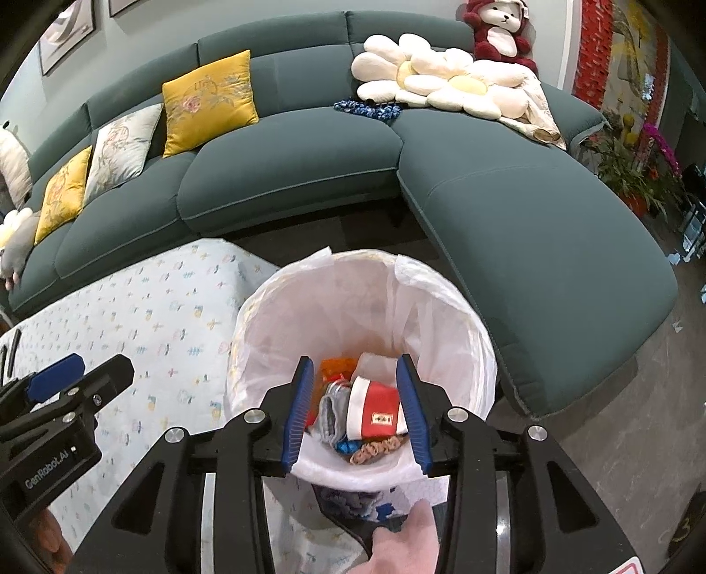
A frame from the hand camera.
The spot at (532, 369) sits 0.348 meters from the camera.
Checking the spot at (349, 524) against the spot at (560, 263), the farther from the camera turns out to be the spot at (560, 263).
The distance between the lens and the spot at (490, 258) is 0.442 meters.
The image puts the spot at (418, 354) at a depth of 0.362 meters.
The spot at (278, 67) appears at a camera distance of 0.840 meters.
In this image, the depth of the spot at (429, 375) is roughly 0.352 meters.
